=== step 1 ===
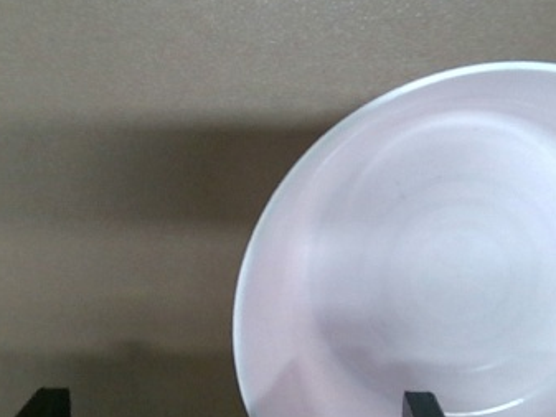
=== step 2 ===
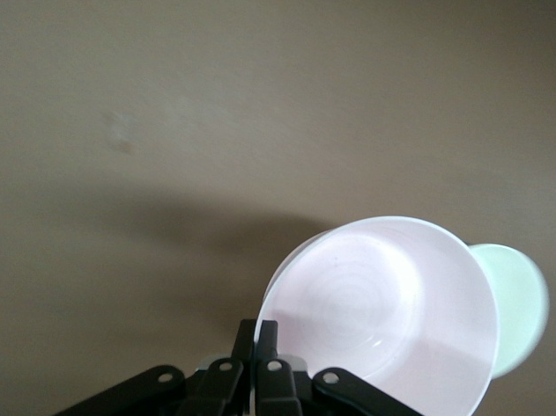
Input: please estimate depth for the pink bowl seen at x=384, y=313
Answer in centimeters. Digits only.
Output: 20.3
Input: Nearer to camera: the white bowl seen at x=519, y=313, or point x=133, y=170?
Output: point x=133, y=170
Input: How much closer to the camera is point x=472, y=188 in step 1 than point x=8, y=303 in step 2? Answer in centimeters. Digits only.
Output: 8.5
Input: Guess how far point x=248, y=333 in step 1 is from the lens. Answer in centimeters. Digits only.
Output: 16.2
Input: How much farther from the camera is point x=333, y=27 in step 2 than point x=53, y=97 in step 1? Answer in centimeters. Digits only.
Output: 9.7
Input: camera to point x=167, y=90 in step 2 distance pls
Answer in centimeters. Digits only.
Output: 26.3
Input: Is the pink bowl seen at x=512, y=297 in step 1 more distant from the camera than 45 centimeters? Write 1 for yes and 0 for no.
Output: 0
